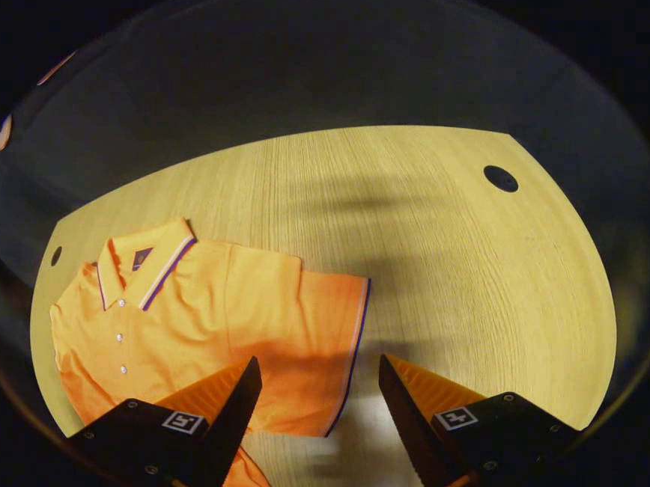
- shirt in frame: 1
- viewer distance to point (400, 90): 256 millimeters
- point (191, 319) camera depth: 180 millimeters
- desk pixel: (469, 283)
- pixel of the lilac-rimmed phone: Not in this picture
